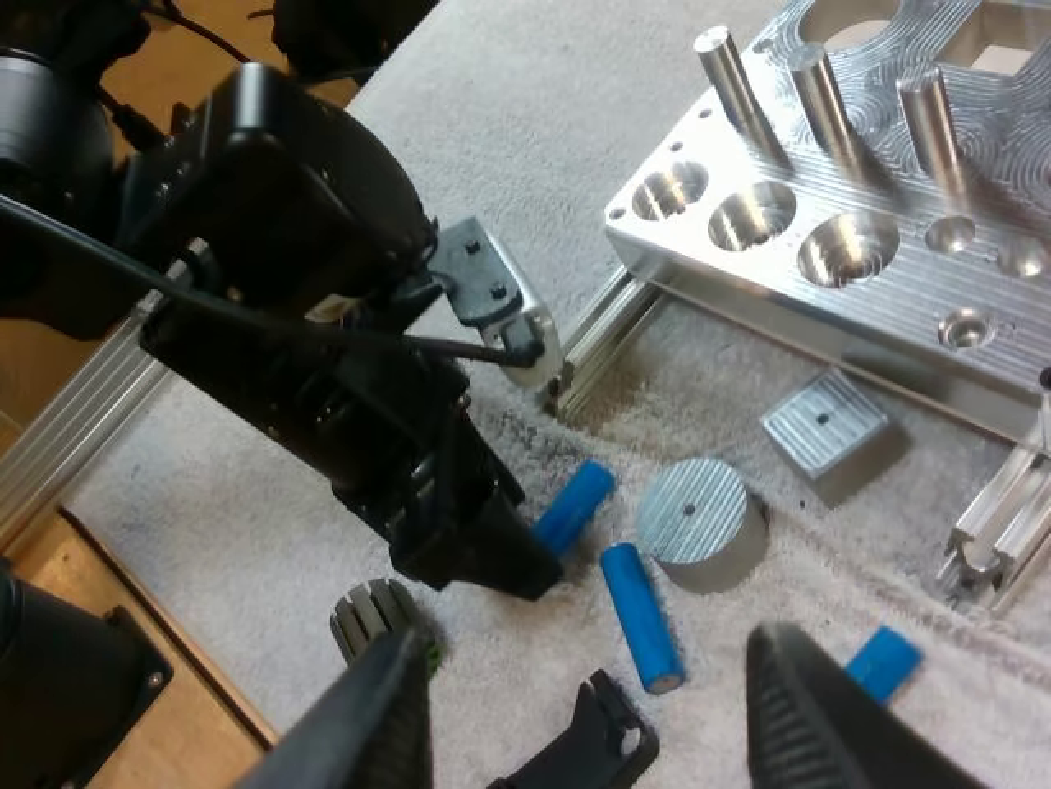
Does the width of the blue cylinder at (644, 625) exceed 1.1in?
no
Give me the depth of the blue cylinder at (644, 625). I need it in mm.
412mm
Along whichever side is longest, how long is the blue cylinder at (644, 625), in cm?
6.5cm
